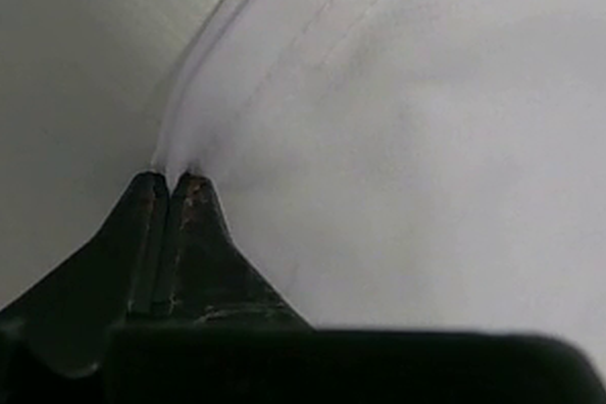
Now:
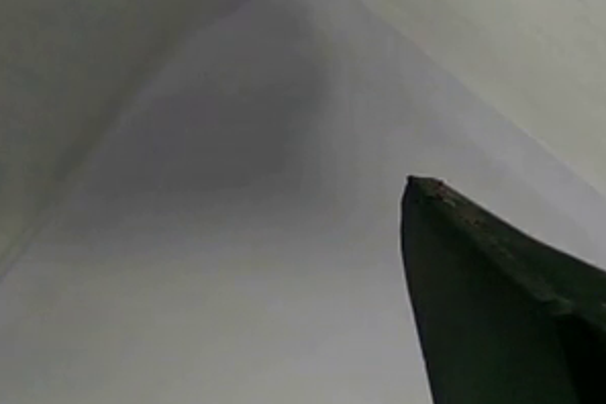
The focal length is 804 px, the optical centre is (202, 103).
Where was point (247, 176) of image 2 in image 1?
out of view
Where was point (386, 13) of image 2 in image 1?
out of view
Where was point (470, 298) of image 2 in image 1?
on the gripper
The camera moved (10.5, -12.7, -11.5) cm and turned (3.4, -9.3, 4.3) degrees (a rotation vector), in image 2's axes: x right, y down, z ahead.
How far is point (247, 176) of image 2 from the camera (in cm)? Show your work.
In image 1: out of view, so can't triangulate
Estimated depth ≈ 19.7 cm
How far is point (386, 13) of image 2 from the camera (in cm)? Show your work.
In image 1: out of view, so can't triangulate
Estimated depth ≈ 17.8 cm
